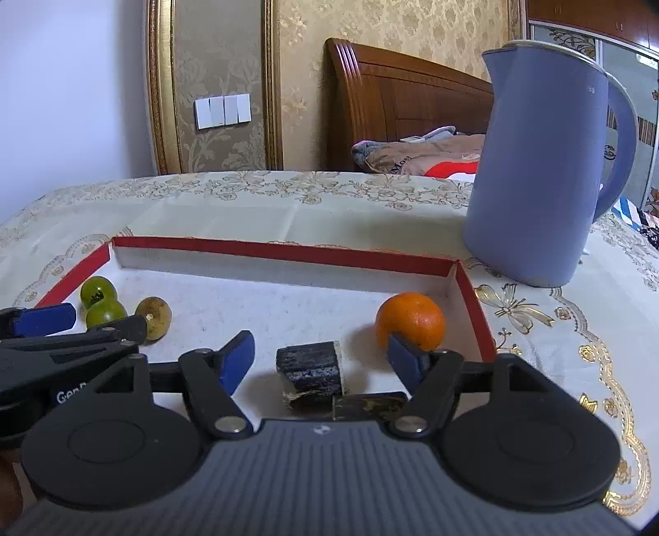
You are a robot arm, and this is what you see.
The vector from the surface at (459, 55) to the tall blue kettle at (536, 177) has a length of one hundred eighty centimetres.
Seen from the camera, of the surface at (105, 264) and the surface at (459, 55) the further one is the surface at (459, 55).
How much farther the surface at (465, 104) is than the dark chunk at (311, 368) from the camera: one hundred thirty-two centimetres.
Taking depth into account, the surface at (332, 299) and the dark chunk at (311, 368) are nine centimetres apart.
